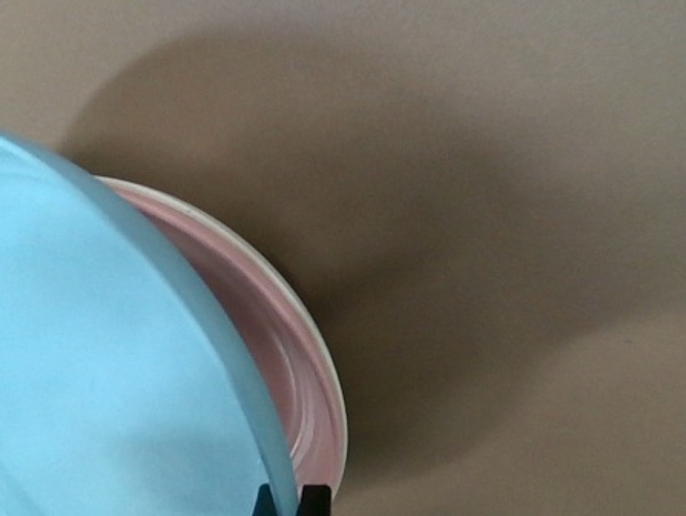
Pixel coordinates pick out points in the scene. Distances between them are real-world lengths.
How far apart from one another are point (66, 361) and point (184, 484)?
5.2cm

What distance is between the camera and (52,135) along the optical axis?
0.233m

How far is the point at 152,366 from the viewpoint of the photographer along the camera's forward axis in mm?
165

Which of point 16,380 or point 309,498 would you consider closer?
point 309,498

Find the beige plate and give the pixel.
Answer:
(321, 349)

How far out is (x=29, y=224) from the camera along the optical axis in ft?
0.528

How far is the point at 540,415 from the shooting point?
0.753ft

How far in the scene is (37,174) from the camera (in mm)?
151

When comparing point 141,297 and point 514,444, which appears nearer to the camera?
point 141,297

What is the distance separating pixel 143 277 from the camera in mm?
153

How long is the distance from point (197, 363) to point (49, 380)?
0.058m

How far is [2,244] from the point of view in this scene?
0.167 m

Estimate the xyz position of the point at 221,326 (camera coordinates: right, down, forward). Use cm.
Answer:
(-2.8, 1.6, 13.7)

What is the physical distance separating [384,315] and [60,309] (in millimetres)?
115

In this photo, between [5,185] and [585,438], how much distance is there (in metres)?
0.216

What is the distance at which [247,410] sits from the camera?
133 millimetres

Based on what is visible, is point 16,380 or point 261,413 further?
point 16,380

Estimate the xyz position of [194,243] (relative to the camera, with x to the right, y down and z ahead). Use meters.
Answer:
(-0.046, -0.004, 0.182)
